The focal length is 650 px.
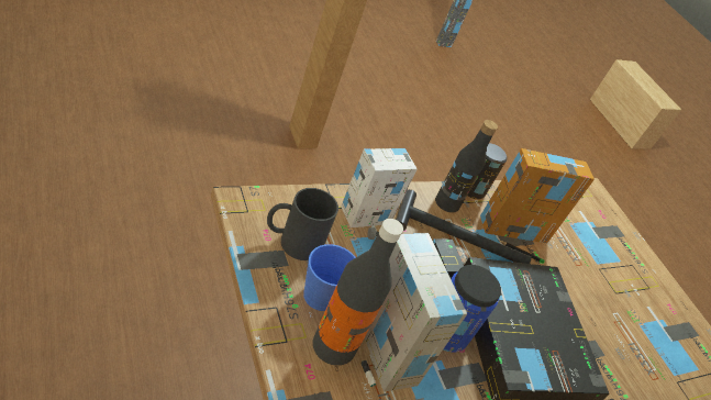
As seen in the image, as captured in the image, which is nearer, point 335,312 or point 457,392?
point 335,312

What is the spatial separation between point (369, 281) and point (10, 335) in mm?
1376

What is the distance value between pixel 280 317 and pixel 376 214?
1.006 feet

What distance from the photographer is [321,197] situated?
1.205 metres

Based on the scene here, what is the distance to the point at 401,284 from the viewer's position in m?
1.001

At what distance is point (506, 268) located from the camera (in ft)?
4.169

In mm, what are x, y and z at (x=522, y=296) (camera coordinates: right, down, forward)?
(320, 185, 1230)

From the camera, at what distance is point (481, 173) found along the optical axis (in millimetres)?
1437

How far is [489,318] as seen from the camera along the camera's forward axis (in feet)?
3.825

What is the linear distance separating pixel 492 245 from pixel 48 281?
1.389 m

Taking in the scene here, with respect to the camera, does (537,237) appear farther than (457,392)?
Yes

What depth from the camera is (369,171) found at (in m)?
1.221

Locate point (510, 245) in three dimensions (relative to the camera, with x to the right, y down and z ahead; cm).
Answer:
(33.8, 10.0, 140.1)

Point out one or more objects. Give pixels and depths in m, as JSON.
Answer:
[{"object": "mug", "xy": [303, 226], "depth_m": 1.153}, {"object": "box", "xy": [377, 186], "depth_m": 1.238}]

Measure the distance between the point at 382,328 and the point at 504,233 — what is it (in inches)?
18.81

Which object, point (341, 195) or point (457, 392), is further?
point (341, 195)

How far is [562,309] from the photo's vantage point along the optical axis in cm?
123.6

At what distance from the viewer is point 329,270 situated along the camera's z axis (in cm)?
116.7
